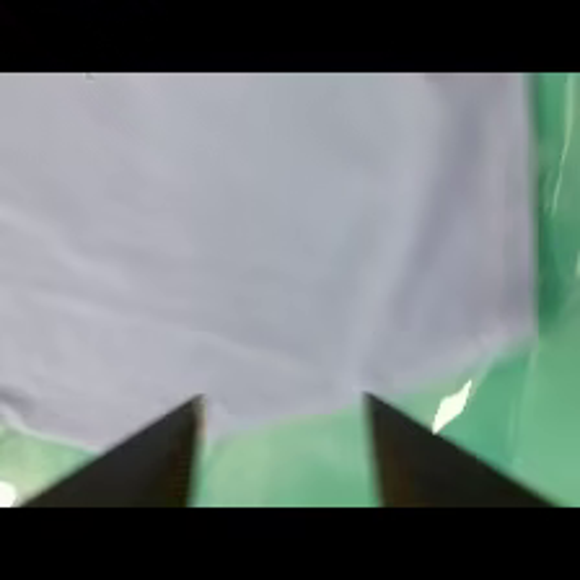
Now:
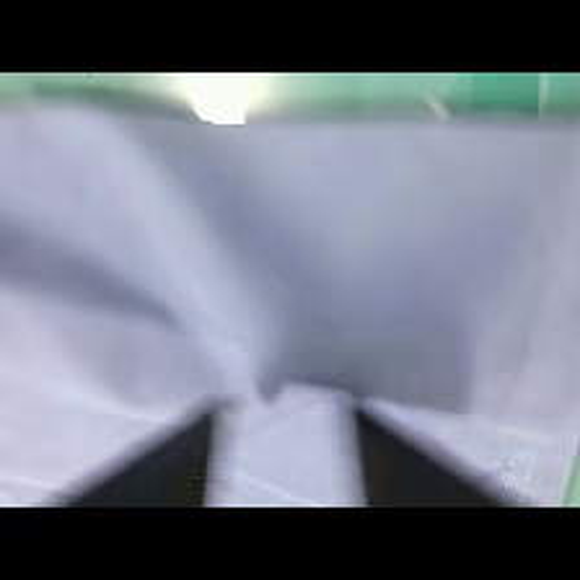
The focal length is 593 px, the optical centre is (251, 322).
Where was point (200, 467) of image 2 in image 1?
on the gripper
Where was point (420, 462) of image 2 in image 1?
on the gripper
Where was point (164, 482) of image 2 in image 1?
on the gripper
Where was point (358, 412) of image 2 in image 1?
on the gripper
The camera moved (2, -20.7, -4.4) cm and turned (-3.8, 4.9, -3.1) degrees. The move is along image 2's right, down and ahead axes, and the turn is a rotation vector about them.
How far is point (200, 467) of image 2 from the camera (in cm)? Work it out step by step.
Same point in image 1: it moves with the camera, so can't triangulate
Depth by eye: about 12.2 cm
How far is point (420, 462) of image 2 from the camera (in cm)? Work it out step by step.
Same point in image 1: it moves with the camera, so can't triangulate
Depth by eye: about 12.0 cm
